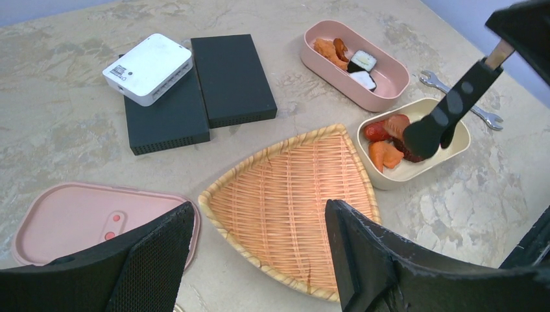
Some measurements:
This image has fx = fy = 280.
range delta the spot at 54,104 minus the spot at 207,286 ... 7 cm
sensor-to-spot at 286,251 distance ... 33 cm
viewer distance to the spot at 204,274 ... 32 cm
